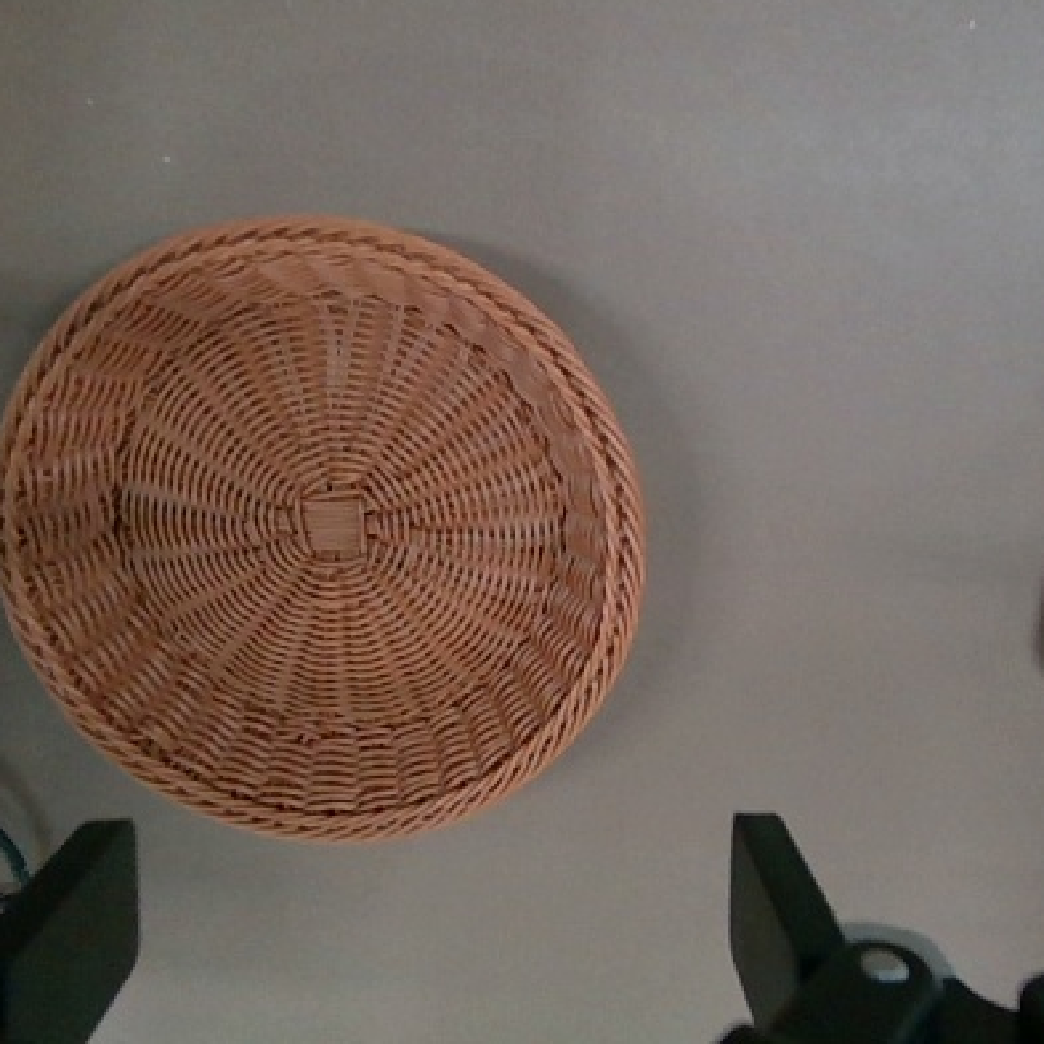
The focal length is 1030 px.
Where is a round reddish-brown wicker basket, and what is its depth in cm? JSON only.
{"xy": [317, 527], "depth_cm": 49.8}
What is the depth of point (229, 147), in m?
0.474
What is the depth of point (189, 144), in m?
0.474
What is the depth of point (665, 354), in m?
0.491
